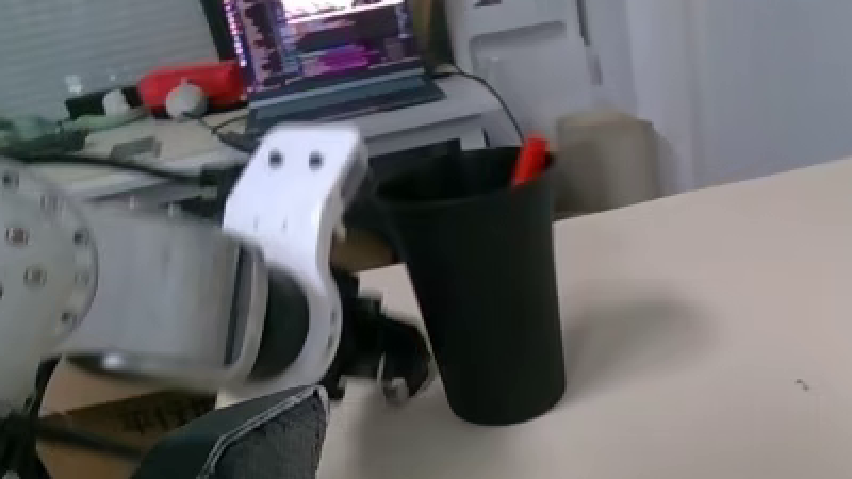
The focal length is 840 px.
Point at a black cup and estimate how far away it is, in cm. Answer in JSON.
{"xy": [510, 309], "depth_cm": 37.5}
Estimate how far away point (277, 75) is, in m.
1.589
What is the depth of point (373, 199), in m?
0.368
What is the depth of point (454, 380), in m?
0.394
